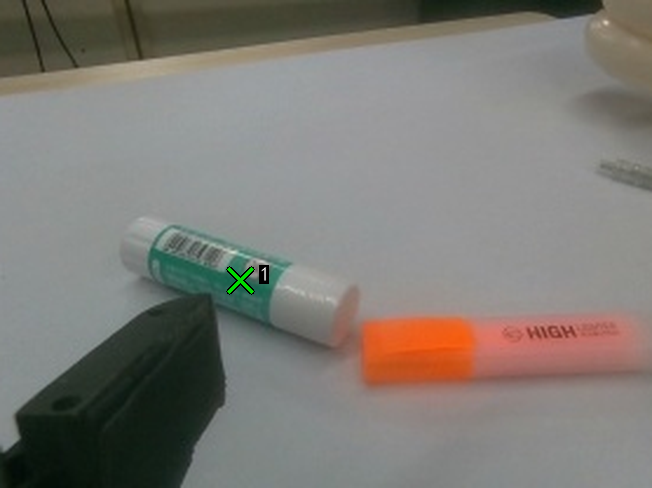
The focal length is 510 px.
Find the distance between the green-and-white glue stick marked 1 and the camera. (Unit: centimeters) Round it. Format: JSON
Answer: {"answer_cm": 19}
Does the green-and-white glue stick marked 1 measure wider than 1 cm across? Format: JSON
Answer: {"answer": true}
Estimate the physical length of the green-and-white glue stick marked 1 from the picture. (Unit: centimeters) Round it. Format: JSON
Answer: {"answer_cm": 10}
